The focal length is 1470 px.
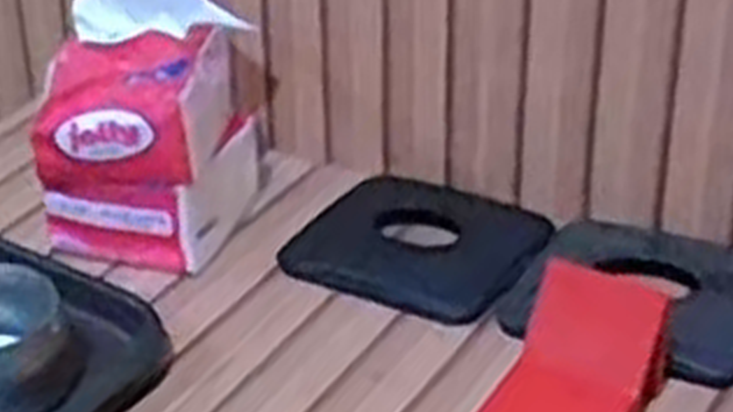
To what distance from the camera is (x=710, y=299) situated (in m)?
0.771

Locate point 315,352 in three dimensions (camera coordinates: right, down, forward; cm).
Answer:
(-2.8, 8.0, 80.1)

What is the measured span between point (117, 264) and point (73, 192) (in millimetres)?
50

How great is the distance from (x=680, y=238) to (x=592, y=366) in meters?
0.150

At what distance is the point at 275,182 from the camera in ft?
3.222

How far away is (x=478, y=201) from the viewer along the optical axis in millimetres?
881

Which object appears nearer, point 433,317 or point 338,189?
point 433,317

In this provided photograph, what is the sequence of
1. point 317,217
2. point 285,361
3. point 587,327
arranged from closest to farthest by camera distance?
1. point 587,327
2. point 285,361
3. point 317,217

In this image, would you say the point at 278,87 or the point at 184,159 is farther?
the point at 278,87

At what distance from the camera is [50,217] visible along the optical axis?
2.812ft

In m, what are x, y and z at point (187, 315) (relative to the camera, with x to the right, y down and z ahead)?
(-0.100, 0.061, 0.814)

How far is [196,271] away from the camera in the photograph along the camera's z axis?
2.742 feet

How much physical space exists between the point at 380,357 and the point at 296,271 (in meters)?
0.088

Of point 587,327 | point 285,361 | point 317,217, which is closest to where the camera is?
point 587,327

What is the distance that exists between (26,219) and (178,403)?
0.173 m

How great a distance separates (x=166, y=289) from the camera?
32.86 inches

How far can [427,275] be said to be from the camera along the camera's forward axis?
813 millimetres

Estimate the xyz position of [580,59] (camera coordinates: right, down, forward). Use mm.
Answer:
(117, -80, 845)

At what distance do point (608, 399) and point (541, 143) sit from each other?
212 millimetres

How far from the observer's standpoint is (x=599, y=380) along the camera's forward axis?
0.712 metres

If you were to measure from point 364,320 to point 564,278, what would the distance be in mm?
130

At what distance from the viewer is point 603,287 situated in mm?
725
